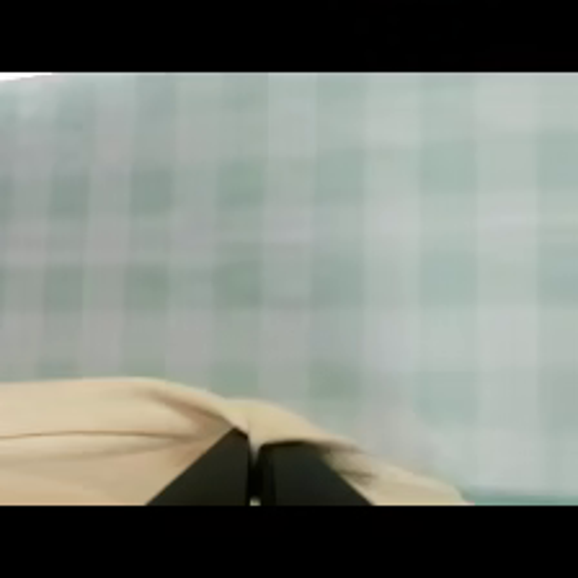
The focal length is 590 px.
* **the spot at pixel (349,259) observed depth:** 44.6 cm.
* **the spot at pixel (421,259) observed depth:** 43.1 cm.
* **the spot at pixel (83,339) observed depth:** 50.2 cm.
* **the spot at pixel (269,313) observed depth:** 45.8 cm.
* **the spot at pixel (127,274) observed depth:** 49.7 cm.
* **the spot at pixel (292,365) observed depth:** 44.8 cm.
